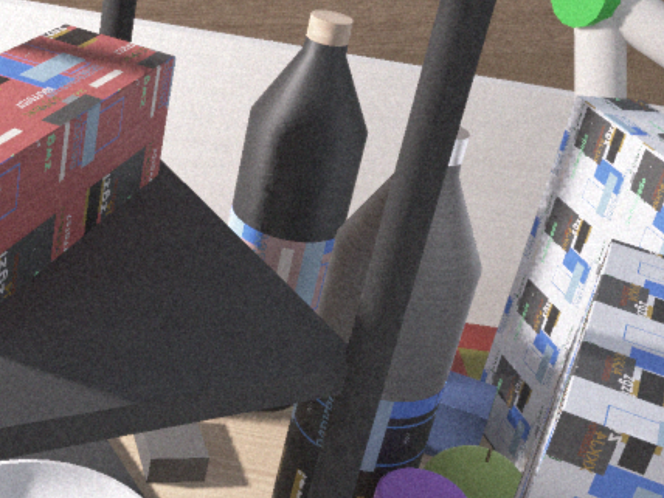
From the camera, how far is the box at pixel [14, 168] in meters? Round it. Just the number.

0.48

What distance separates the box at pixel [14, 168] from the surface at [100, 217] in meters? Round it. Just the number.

0.12

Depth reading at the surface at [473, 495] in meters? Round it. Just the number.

0.75

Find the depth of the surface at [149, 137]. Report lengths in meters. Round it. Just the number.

0.63

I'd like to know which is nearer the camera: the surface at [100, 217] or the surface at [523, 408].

surface at [100, 217]

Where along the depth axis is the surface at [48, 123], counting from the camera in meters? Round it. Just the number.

0.51

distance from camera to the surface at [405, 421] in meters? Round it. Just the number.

0.68

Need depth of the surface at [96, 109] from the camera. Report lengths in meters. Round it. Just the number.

0.54

